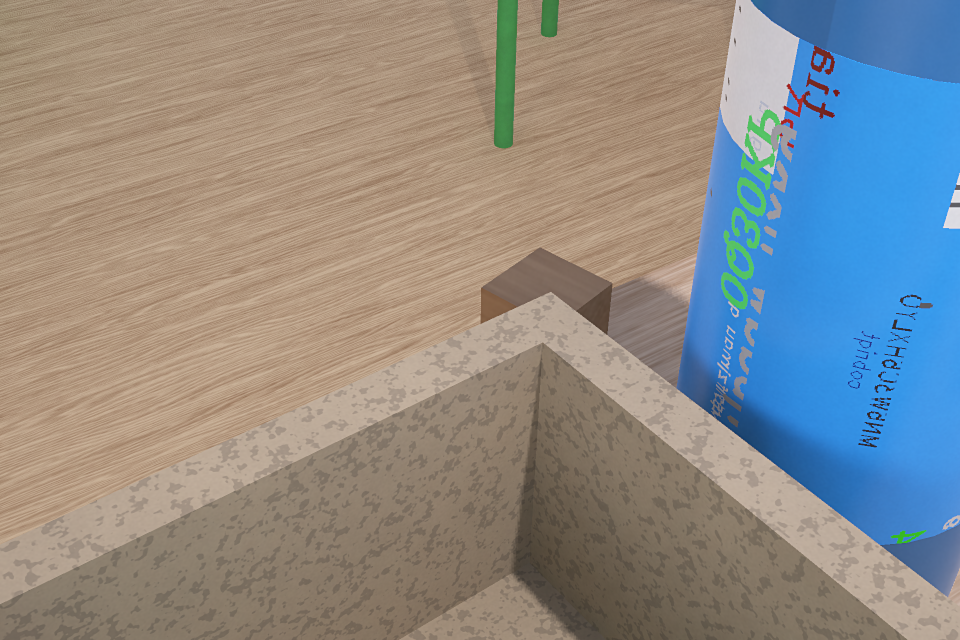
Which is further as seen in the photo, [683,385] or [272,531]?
[683,385]

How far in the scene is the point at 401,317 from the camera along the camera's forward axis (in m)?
1.466

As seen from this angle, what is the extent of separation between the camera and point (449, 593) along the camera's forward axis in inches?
11.45

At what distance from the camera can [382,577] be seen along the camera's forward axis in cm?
27.0

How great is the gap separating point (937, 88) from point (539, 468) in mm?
128

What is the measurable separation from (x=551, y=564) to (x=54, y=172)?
61.61 inches

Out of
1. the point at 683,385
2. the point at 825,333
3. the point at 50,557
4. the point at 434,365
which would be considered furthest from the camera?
the point at 683,385

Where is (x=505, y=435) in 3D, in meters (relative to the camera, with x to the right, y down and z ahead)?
(0.006, 0.026, 0.271)

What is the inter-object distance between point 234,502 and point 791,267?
114mm

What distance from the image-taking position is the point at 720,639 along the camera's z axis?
248 mm

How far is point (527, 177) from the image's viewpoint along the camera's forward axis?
171.9 cm

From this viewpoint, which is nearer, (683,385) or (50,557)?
(50,557)

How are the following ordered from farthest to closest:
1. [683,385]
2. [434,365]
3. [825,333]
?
[683,385]
[434,365]
[825,333]

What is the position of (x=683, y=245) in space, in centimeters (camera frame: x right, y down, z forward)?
(26.6, -9.7, 159.4)

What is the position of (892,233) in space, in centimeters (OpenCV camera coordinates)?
(7.3, -1.5, 21.6)

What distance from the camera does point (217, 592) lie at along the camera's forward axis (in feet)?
0.782

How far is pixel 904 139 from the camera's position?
20.5 cm

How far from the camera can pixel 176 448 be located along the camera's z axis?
50.66 inches

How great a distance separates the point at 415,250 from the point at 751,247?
4.418 feet

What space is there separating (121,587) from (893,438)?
0.152 meters

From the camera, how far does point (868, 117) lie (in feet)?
0.676

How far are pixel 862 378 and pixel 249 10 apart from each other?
6.684 feet

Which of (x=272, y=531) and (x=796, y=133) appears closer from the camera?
(x=796, y=133)
